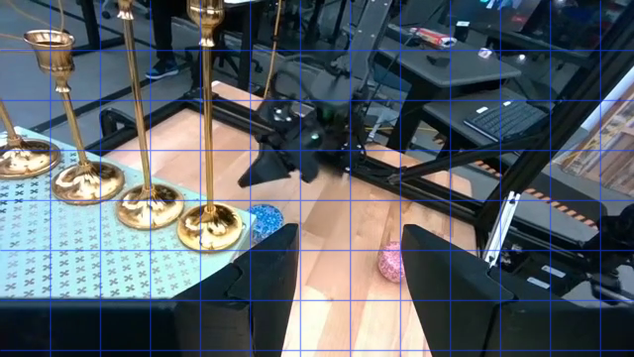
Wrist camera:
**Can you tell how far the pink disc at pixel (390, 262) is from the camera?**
524 mm

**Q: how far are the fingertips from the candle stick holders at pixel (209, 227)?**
259 mm

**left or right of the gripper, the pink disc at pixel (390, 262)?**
Right

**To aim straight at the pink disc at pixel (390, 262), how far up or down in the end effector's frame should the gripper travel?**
Down 248 mm

